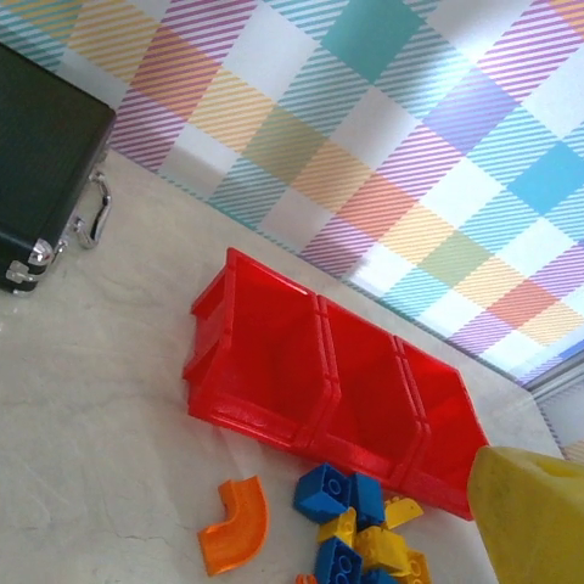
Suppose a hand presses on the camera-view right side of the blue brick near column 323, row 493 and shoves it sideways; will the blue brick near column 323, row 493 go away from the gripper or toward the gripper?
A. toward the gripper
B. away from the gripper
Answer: A
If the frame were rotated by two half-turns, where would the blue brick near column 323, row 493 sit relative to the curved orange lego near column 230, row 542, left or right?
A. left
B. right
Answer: B
